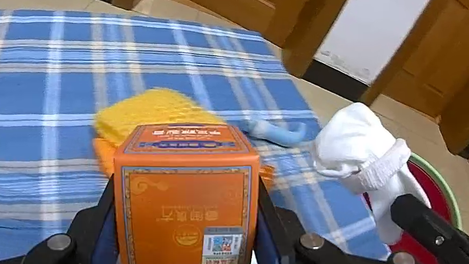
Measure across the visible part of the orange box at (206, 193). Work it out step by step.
Actual size ≈ 4.3 cm
Endpoints: (114, 197), (258, 192)
Apparent size = sqrt((258 - 114)^2 + (197 - 192)^2) = 144 px
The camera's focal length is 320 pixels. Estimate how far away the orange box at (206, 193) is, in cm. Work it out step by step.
Distance = focal length * actual size / apparent size = 320 * 4.3 / 144 = 9.6 cm
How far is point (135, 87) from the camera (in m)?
0.31
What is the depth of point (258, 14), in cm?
158.0
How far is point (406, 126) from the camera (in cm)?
153.7
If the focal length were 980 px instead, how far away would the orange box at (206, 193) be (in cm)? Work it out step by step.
Distance = focal length * actual size / apparent size = 980 * 4.3 / 144 = 29.3 cm
